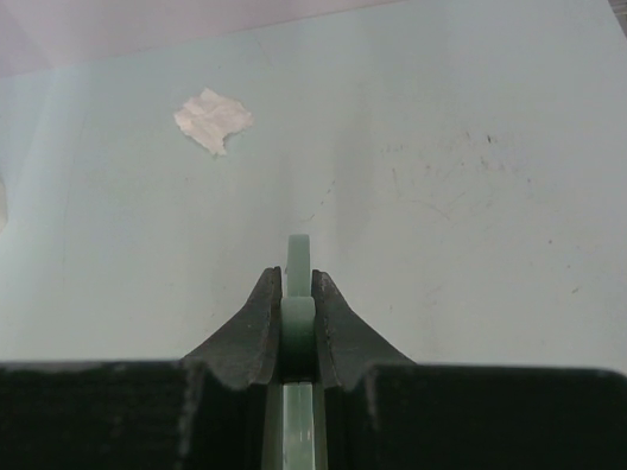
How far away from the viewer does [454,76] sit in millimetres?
533

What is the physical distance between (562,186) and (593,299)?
11.4 centimetres

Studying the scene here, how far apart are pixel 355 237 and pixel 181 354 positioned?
0.205 metres

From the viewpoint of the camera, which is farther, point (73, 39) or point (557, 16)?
point (73, 39)

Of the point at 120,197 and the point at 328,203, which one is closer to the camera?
the point at 328,203

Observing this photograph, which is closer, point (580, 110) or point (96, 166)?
point (580, 110)

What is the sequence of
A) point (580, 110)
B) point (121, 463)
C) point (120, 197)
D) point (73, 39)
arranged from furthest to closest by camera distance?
1. point (73, 39)
2. point (120, 197)
3. point (580, 110)
4. point (121, 463)

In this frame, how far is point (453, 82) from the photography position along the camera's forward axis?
0.529m

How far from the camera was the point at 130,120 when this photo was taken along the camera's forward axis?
0.594m

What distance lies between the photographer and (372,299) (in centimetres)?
43.9

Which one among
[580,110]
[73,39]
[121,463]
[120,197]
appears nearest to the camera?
[121,463]

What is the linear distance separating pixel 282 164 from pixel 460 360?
275 mm

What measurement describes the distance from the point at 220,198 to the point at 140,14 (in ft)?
0.950

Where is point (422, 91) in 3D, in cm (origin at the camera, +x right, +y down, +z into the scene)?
(12.4, -16.4, 53.1)

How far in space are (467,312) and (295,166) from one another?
9.32 inches

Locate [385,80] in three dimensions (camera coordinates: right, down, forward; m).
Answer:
(0.085, -0.183, 0.548)

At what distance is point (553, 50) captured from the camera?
52.5cm

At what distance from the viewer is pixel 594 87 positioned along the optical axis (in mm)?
496

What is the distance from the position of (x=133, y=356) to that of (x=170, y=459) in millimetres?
461

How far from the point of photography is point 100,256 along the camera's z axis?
1.684 feet

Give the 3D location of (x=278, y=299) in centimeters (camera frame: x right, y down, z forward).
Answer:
(-0.9, 1.7, 12.0)

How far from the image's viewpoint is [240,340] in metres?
0.090

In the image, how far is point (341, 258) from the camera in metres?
0.462
